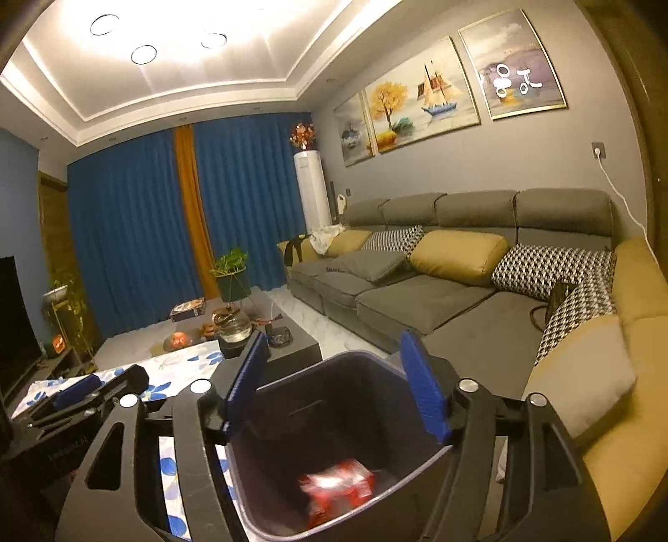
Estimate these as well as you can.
Query: If I'm looking through this camera, how far away is the point at <406, 158>, in centimeters? A rough figure will do. Return JSON.
Result: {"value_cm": 210}
Query: Point to the dark grey bin, then give the depth in centimeters. Return JSON.
Result: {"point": [292, 400], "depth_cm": 34}
Query: camera to the point at <211, 122> distance pls
[centimeters] A rough figure will do. Return JSON.
Result: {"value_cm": 270}
